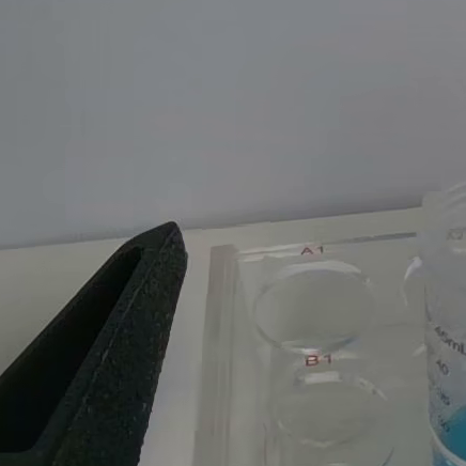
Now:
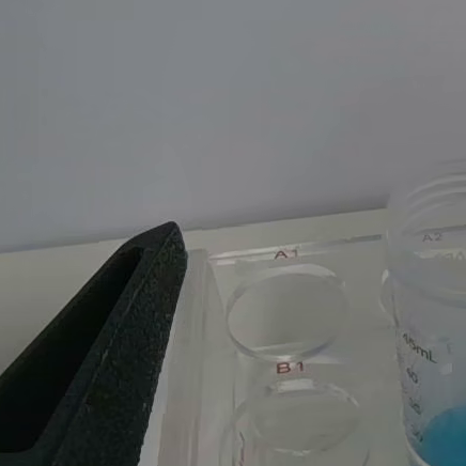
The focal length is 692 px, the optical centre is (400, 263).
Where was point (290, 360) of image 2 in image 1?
[317, 353]
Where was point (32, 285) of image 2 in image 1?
[55, 279]
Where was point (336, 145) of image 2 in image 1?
[354, 145]
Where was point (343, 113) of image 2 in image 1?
[363, 113]
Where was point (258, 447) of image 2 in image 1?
[283, 438]
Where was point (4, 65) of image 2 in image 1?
[34, 63]
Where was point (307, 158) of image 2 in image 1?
[326, 157]
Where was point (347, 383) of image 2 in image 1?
[370, 376]
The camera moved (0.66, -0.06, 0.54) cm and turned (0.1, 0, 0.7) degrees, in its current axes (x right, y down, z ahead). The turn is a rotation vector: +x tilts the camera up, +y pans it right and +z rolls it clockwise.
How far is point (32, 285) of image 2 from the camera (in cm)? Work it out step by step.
Match in image 1: (55, 279)
Lens distortion: small
Corrected for the turn = (55, 279) rotated by (-0.1, 0, -0.7) degrees = (55, 284)
Shift in x = 55 - 32 = 23 px
Pixels from centre = 55 - 400 = -345 px
Depth = (focal length * move right - pixels from centre * move ahead) / shift = (692 * 0.66 - (-345) * 0.54) / 23 = (456.72 - (-186.3)) / 23 = 643.02 / 23 = 28.0 cm
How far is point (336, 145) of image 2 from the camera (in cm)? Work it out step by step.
Match in image 1: (354, 145)
Lens distortion: small
Corrected for the turn = (354, 145) rotated by (-0.1, 0, -0.7) degrees = (353, 147)
Shift in x = 353 - 336 = 17 px
Pixels from centre = 353 - 400 = -47 px
Depth = (focal length * move right - pixels from centre * move ahead) / shift = (692 * 0.66 - (-47) * 0.54) / 17 = (456.72 - (-25.38)) / 17 = 482.1 / 17 = 28.4 cm
